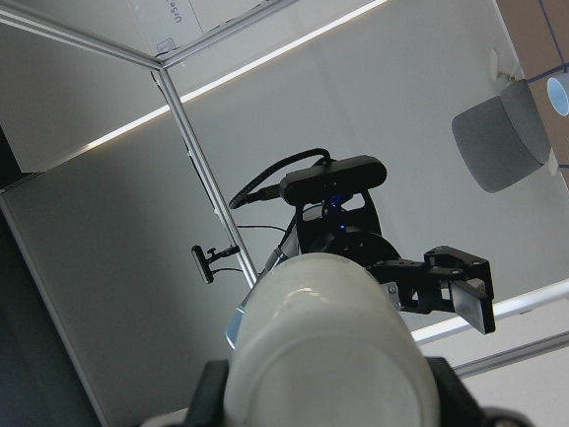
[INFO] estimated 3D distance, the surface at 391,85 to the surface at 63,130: 1.94 meters
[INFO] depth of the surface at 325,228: 0.37 meters
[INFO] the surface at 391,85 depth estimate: 2.42 meters
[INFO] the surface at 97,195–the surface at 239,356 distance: 2.90 meters
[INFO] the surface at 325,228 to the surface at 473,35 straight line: 2.33 meters
